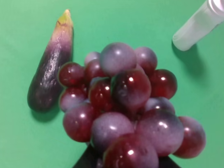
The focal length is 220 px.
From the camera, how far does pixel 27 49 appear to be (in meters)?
0.352

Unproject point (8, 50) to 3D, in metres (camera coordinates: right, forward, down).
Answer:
(-0.162, 0.346, -0.053)

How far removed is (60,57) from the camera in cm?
32.1

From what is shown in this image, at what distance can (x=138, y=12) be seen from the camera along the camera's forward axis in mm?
406

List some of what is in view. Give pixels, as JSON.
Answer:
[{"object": "grapes", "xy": [126, 105]}]

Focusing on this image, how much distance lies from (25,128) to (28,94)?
5.5cm

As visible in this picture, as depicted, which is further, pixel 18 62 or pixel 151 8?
pixel 151 8

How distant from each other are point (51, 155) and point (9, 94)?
11.1cm

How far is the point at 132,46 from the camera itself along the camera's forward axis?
15.26 inches

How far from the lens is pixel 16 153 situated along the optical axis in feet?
1.026

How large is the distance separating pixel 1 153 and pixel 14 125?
4.0 centimetres

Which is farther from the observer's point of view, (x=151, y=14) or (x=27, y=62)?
(x=151, y=14)

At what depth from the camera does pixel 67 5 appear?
0.382 meters

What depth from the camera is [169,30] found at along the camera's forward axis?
0.409m

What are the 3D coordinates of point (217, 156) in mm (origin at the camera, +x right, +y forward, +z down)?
(176, 368, 122)

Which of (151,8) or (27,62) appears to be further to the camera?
(151,8)

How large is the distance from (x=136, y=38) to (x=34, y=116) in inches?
8.53

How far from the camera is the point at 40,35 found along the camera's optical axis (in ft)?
1.185
